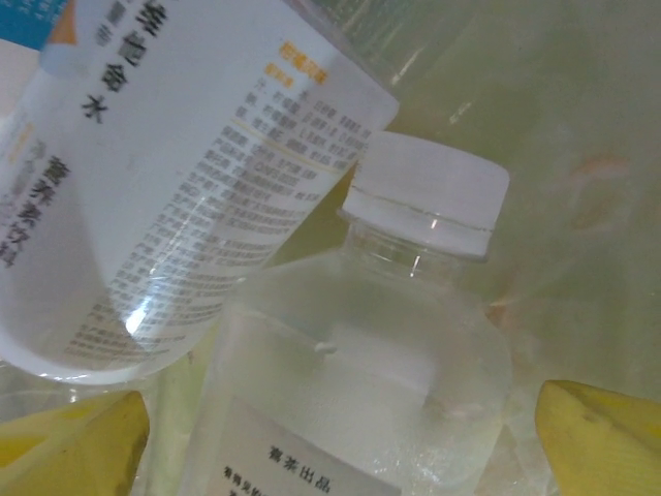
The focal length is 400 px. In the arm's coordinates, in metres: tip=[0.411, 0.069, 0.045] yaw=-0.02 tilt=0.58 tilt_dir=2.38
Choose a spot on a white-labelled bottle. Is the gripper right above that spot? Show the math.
White-labelled bottle: at (176, 155)
Going straight down, the gripper lands at: (340, 406)
Offset right in the picture ≈ -0.014 m
Offset up in the picture ≈ 0.054 m
Picture right, in the arm's axes = (cos(yaw), sin(yaw)) = (cos(-0.02), sin(-0.02)) = (1.000, -0.020)
Picture up, in the arm's axes = (-sin(yaw), cos(yaw)) = (0.020, 1.000)
Move = offset right · picture right + offset up · picture up = -0.014 · (1.000, -0.020) + 0.054 · (0.020, 1.000) = (-0.013, 0.054) m
Goal = tip + move = (0.411, 0.069) + (-0.013, 0.054) = (0.398, 0.123) m
Length of the move = √((-0.013)² + 0.054²) = 0.056 m
Lined up (within 0.02 m)? 0.056 ≥ 0.02, so no
